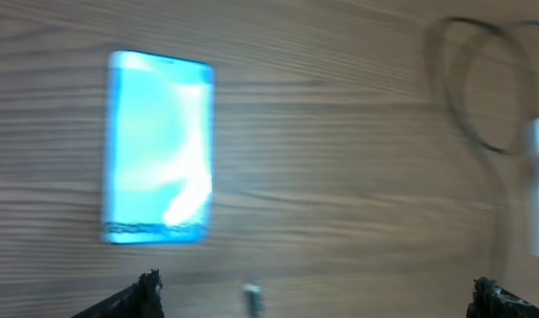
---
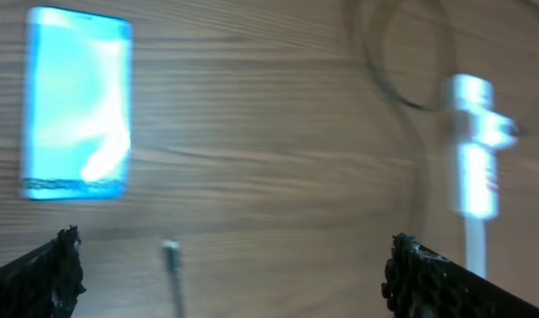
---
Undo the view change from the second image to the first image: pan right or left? Right
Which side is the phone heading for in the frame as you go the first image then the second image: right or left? Left
